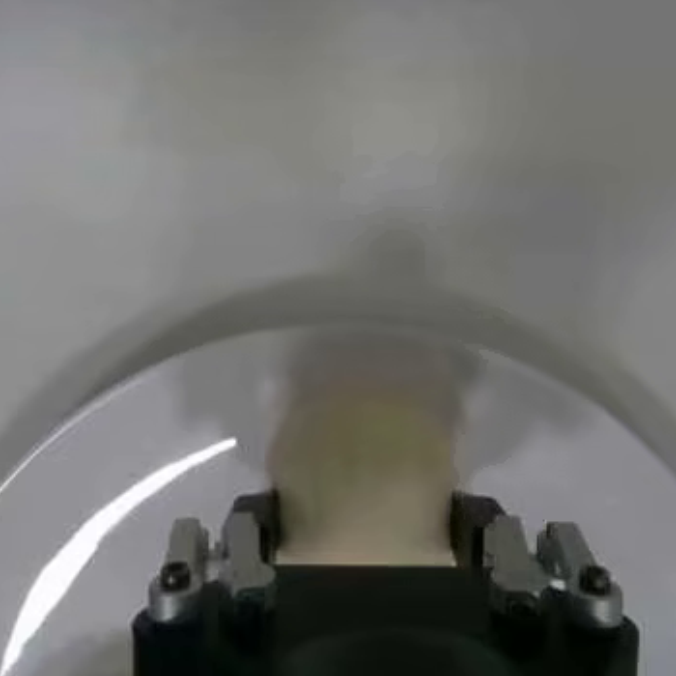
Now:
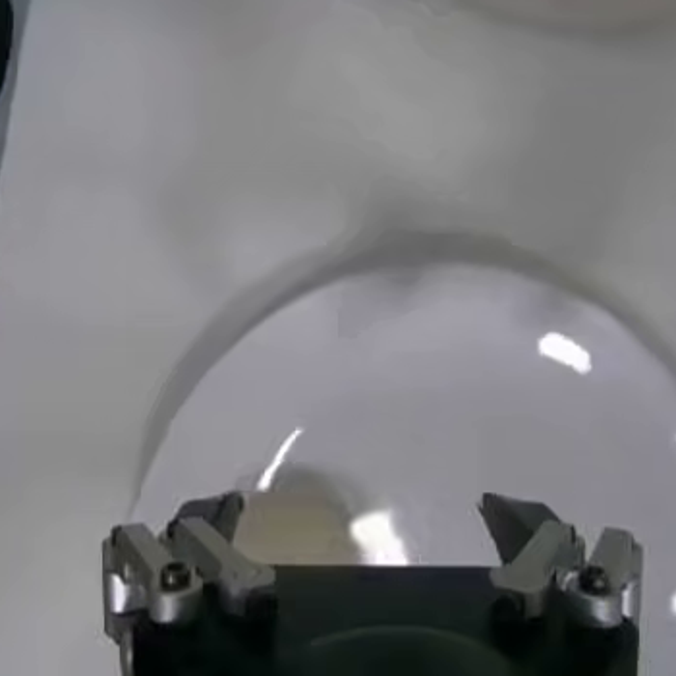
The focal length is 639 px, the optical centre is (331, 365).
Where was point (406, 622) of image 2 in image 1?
on the gripper
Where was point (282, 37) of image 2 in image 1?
[58, 36]
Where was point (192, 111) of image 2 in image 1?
out of view
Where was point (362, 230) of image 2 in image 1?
[194, 285]
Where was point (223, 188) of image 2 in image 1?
out of view
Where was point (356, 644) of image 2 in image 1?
on the gripper
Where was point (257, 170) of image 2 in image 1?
[43, 223]
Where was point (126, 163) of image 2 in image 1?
out of view
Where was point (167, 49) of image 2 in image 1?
out of view
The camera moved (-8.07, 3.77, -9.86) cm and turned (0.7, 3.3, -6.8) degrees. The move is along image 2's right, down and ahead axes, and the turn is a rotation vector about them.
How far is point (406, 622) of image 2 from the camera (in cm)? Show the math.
Same point in image 1: it moves with the camera, so can't triangulate
Estimated depth ~ 14.7 cm
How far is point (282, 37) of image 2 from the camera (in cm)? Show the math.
Same point in image 1: (58, 36)
Lens distortion: small
With the camera's turn undone = (58, 36) rotated by (-0.7, -3.3, 6.8) degrees = (57, 5)
Disparity in x = 57 - 282 = -225 px
Pixels from centre = 57 - 331 = -274 px
Depth = (focal length * move right - pixels from centre * move ahead) / disparity = (639 * (-8.07) - (-274) * (-9.86)) / (-225) = (-5156.73 - 2701.64) / (-225) = -7858.37 / (-225) = 34.9 cm
